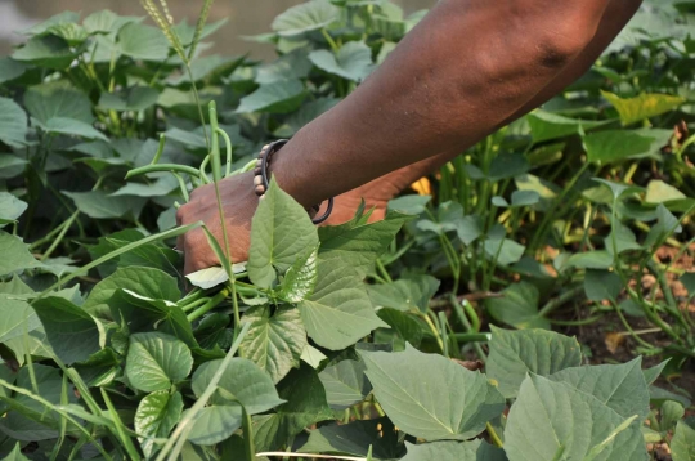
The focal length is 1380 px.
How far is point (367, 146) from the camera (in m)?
1.118
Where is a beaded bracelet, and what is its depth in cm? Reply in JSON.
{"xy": [264, 178], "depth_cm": 118.2}
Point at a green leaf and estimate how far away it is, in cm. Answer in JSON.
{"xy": [431, 394], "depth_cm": 105.4}
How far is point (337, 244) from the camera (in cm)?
119.6
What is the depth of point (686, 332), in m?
1.573
